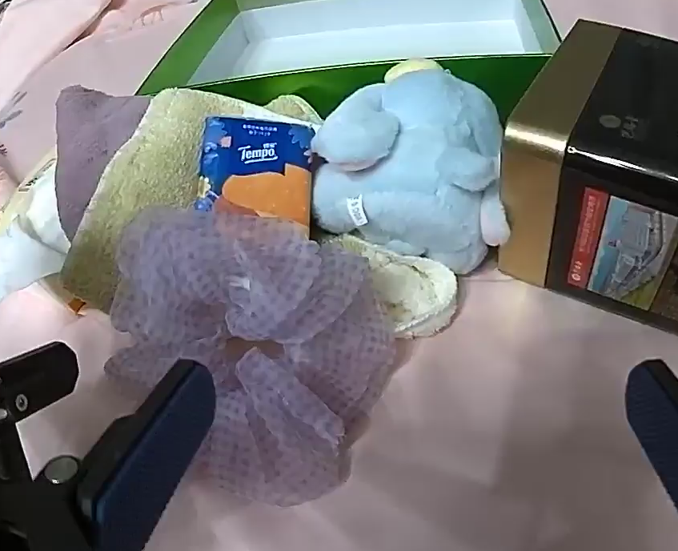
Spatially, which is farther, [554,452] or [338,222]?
[338,222]

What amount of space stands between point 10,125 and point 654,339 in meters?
0.633

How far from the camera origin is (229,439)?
0.565 ft

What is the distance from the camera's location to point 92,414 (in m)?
0.230

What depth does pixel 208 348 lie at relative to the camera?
17.8 cm

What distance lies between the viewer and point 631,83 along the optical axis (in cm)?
16.7

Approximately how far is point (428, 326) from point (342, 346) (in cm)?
5.0

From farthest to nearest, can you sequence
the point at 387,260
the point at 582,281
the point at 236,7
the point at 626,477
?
the point at 236,7
the point at 387,260
the point at 582,281
the point at 626,477

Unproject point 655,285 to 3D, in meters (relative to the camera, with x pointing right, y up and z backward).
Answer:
(0.128, -0.007, -0.170)

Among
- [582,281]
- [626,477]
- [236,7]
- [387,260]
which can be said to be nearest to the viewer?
[626,477]

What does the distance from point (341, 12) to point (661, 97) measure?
329 mm

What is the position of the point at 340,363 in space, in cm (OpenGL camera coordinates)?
(0.0, -3.4, -19.0)

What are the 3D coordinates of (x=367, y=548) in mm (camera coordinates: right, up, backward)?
(7, -106, -170)

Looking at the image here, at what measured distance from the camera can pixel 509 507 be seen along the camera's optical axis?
6.58 inches

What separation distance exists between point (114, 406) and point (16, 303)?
13.7 cm

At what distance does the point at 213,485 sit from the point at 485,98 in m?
0.216

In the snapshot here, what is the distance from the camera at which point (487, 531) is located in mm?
163

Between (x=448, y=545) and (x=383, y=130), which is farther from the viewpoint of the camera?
(x=383, y=130)

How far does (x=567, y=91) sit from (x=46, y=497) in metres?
0.209

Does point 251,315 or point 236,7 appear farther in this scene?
point 236,7

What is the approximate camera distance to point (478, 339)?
0.708 ft

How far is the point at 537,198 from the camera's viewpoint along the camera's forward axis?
181 mm

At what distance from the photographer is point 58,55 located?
1.842 ft
